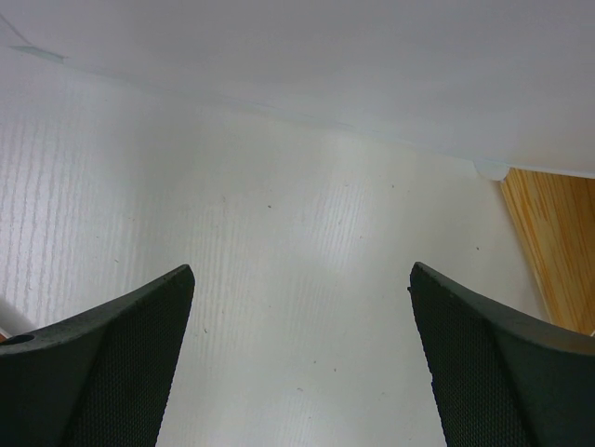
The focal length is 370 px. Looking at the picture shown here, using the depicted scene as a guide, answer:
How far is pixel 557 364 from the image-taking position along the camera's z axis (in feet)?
0.20

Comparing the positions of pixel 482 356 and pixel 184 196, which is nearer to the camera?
pixel 482 356

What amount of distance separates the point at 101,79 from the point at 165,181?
7.2cm

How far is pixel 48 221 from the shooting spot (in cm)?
22.5

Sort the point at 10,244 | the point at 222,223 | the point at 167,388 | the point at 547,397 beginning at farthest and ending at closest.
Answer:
the point at 222,223
the point at 10,244
the point at 167,388
the point at 547,397

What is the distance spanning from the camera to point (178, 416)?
0.974 feet

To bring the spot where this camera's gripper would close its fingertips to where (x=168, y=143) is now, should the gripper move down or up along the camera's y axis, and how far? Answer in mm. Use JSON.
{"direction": "up", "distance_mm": 73}

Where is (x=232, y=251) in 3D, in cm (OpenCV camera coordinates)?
(-5.5, 2.1, 28.5)

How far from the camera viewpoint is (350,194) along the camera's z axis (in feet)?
1.06

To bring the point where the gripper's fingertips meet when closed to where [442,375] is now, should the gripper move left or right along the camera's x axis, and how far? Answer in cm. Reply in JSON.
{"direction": "right", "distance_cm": 4.6}

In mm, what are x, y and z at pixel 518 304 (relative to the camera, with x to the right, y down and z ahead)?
(293, 108, 491)

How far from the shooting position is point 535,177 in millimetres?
414

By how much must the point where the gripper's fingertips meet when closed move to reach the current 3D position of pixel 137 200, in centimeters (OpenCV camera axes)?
(-11.0, -3.5, 9.6)

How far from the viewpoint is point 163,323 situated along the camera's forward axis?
11.7cm

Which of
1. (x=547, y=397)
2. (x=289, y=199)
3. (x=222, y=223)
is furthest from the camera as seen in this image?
(x=289, y=199)

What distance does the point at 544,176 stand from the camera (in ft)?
1.38

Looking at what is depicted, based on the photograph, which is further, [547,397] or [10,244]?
[10,244]

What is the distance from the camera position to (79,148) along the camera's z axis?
0.22 m

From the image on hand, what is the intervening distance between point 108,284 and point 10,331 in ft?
0.20

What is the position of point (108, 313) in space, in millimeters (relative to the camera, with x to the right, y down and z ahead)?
(-50, 23, 94)

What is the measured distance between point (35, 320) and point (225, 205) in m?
0.14

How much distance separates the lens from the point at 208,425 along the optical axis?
312 mm

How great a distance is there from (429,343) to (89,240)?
8.55 inches

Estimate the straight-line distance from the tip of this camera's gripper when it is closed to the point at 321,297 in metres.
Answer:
0.19

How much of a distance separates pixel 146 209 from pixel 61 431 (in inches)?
7.63

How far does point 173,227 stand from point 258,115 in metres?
0.10

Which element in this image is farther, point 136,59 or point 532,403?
point 136,59
